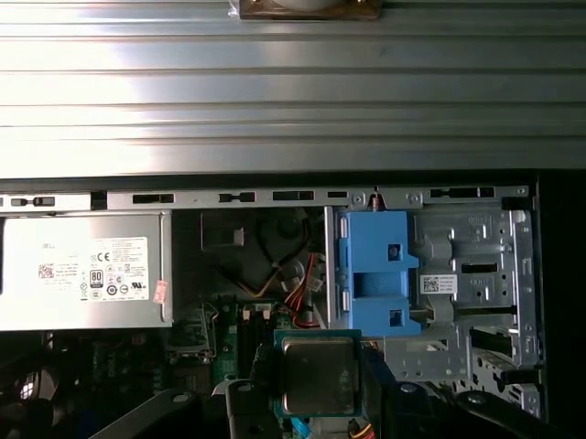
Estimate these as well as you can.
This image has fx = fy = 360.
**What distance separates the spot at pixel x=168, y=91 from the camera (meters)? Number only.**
0.410

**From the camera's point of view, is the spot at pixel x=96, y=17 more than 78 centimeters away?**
no

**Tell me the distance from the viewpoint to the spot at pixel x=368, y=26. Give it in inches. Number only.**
16.5

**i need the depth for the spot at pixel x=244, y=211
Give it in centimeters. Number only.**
24.7

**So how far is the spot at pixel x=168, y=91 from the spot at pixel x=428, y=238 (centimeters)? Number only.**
32.9

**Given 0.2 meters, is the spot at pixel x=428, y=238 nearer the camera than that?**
no

